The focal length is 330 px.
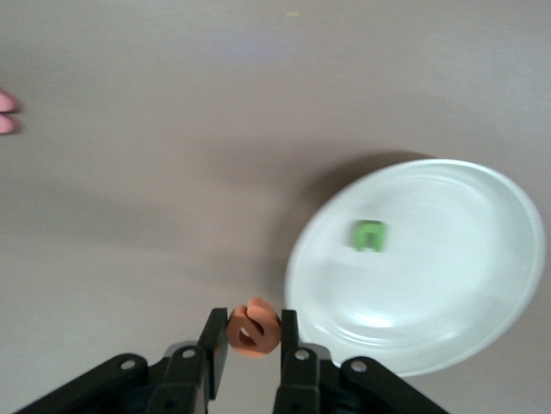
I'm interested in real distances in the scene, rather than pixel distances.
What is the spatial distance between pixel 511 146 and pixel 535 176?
3.5cm

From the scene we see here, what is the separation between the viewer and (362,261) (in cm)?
27.1

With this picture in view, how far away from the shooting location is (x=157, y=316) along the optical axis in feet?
0.95

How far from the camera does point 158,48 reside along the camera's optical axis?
21.1 cm

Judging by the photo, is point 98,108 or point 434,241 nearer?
point 98,108

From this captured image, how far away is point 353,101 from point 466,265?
0.553ft

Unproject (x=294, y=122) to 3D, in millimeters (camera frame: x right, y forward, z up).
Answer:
(12, 232, 59)

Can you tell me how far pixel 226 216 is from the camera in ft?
0.84

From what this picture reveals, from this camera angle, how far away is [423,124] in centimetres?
23.6

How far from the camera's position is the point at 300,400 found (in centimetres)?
8.8

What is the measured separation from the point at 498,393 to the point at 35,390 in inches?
18.27

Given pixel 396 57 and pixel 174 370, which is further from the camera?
pixel 396 57

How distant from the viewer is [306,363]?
112 mm

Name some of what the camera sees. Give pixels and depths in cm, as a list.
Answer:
- beige plate (482,258): 27.5 cm

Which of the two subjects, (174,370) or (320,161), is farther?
(320,161)

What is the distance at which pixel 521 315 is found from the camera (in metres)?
0.31

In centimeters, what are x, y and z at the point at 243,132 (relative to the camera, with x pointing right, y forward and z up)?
(-2.4, 23.3, 5.3)

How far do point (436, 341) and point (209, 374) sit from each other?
252 mm
